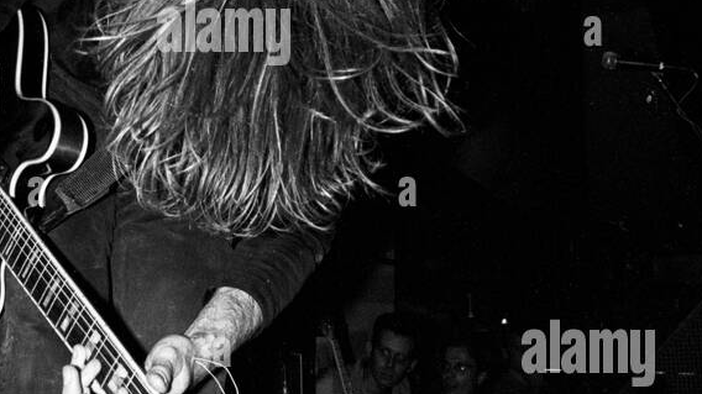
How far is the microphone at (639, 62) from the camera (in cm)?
237.0
